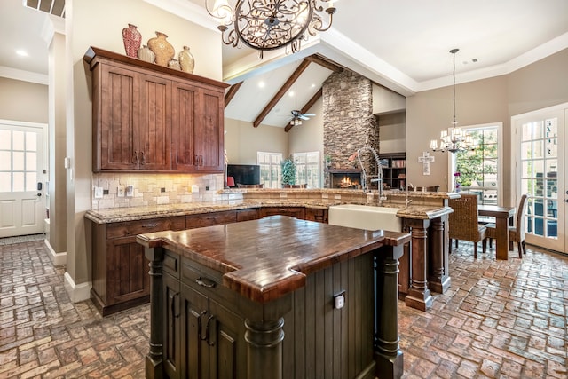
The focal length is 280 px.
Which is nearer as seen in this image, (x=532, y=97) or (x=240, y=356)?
(x=240, y=356)

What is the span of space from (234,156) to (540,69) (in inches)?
323

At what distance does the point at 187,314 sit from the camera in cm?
150

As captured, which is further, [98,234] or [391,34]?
[391,34]

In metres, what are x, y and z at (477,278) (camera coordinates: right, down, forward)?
(2.45, 1.12, 3.54)

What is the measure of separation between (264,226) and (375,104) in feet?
25.5

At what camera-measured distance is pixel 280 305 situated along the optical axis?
39.9 inches

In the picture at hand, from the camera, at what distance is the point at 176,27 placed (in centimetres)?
364

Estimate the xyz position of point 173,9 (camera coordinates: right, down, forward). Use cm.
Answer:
(-142, -231, 360)

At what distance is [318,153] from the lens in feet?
34.9

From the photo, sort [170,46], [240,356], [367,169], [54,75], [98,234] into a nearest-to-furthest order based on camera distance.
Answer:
1. [240,356]
2. [98,234]
3. [170,46]
4. [54,75]
5. [367,169]

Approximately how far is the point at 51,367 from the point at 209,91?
314 centimetres

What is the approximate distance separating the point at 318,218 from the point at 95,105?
286 cm

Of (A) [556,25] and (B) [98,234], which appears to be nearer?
(B) [98,234]

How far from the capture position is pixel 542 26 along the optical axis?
4496 mm

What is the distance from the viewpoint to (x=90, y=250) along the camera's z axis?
302 cm

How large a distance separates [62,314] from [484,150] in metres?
8.20

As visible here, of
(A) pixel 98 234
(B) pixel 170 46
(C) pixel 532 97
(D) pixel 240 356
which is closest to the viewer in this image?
(D) pixel 240 356

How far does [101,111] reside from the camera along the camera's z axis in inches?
112

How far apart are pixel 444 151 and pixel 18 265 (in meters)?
8.16

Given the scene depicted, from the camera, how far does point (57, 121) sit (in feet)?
13.7

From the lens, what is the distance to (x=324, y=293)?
4.62ft

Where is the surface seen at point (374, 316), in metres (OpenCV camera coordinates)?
(0.58, 0.81, 1.79)
